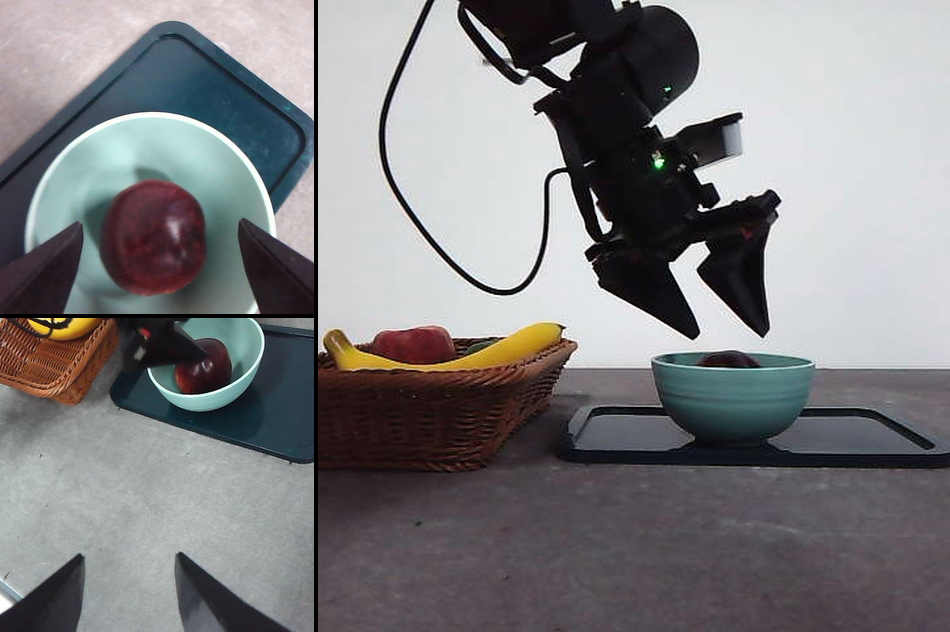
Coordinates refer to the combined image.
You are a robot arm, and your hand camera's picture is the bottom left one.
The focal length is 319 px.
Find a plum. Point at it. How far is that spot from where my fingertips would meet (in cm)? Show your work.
Where the fingertips would meet: pixel (130, 563), depth ≈ 12.3 cm
Plum: pixel (207, 364), depth ≈ 32.6 cm
Forward = object depth − fingertip depth = 32.6 − 12.3 = 20.3 cm
Right of the fingertips ≈ 8.0 cm
Down from the fingertips ≈ -15.5 cm
Total distance = √(forward² + right² + down²) = √(20.3² + 8.0² + (-15.5)²) = 26.8 cm
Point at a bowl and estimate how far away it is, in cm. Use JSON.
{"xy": [236, 354], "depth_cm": 36.1}
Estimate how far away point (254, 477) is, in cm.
32.3
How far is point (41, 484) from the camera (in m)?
0.410
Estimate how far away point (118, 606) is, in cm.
31.4
